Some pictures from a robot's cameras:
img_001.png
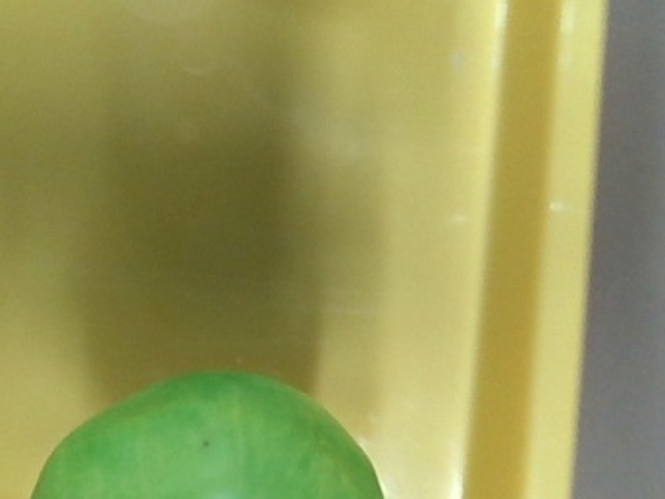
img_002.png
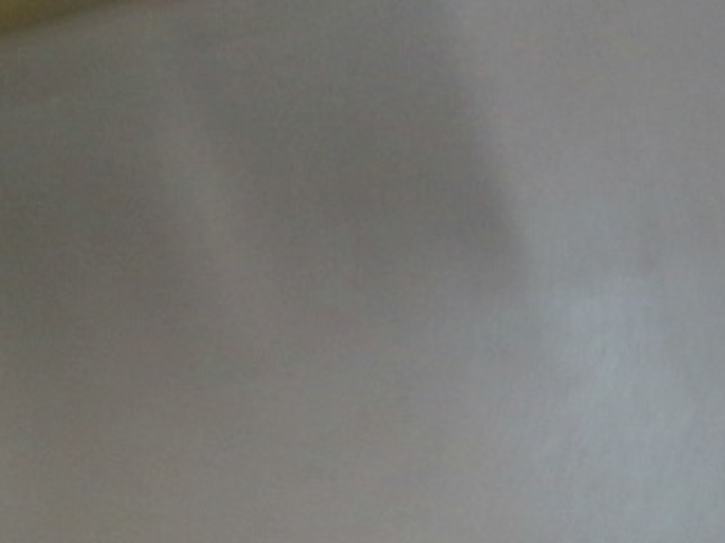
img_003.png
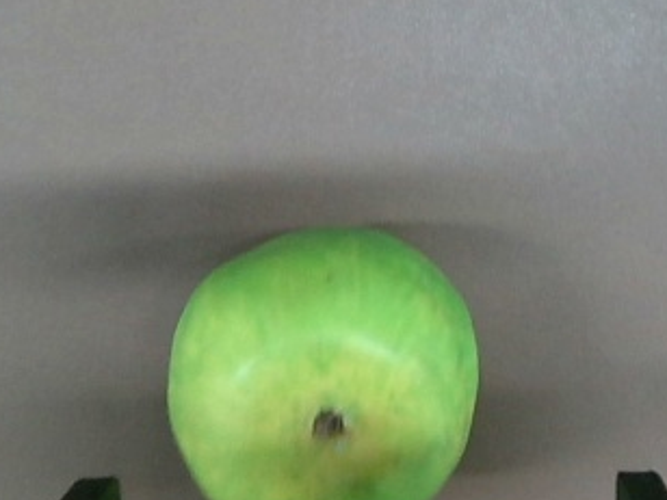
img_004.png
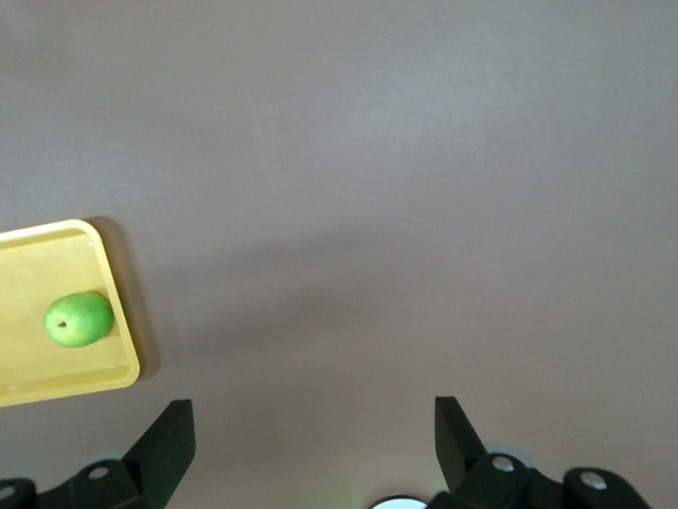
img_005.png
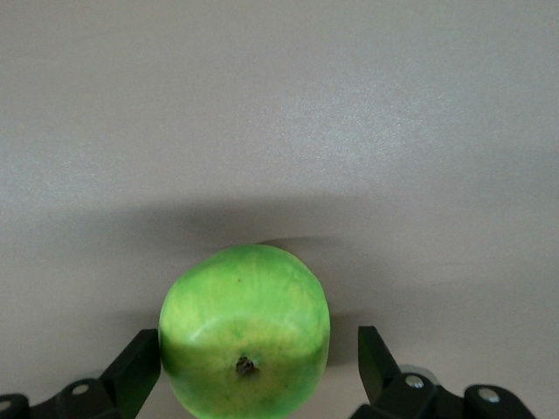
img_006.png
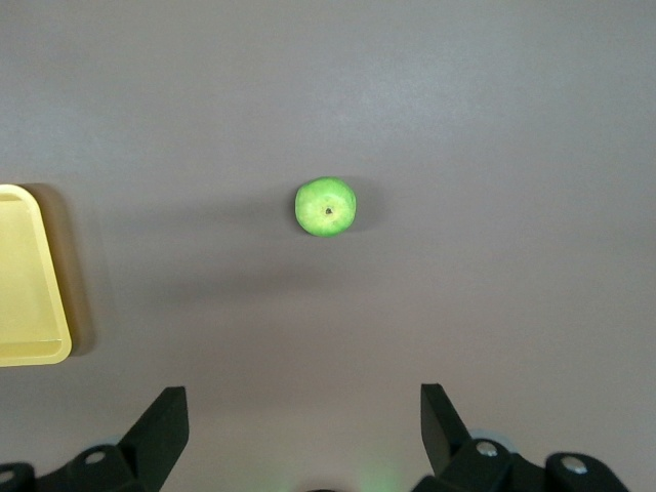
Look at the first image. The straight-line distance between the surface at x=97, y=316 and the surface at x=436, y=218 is 12 centimeters.
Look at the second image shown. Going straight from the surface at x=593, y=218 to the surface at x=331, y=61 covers 17 centimeters.
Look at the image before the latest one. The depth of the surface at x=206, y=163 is 19 centimeters.
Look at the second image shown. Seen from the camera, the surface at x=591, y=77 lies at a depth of 46 centimeters.
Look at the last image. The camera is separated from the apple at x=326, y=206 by 48 centimeters.
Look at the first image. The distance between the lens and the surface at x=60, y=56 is 26 centimeters.
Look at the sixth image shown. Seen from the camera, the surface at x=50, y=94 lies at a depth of 51 centimeters.
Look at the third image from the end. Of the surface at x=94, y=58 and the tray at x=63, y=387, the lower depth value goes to the surface at x=94, y=58.
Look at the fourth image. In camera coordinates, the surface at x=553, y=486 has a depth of 10 centimeters.
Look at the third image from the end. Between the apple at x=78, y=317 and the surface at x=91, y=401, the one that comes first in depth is the apple at x=78, y=317.
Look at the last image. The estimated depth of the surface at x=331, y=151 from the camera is 52 centimeters.
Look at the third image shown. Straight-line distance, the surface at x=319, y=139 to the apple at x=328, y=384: 8 centimeters.
